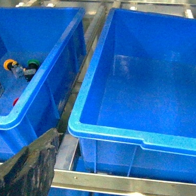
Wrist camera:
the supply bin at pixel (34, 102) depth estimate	388 mm
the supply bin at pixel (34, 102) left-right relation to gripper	Left
